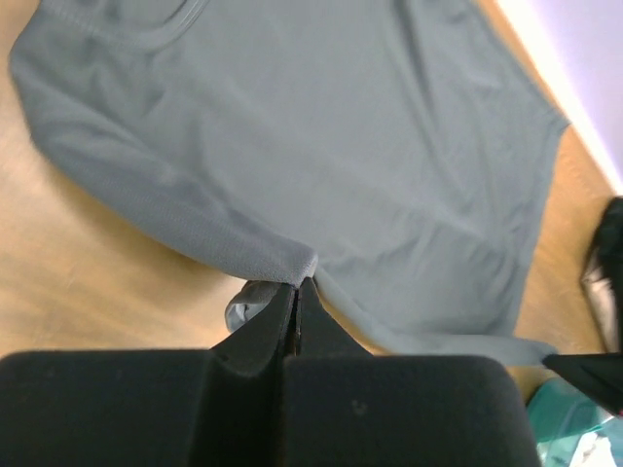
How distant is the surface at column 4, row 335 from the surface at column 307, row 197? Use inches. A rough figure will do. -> Roughly 9 inches.
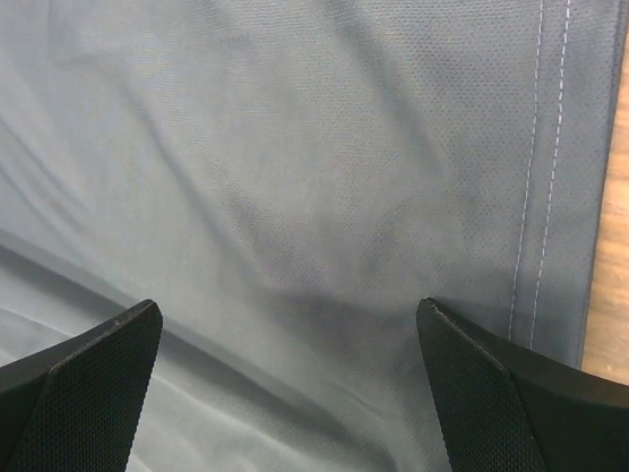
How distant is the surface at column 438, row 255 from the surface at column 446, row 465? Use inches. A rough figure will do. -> Roughly 3 inches.
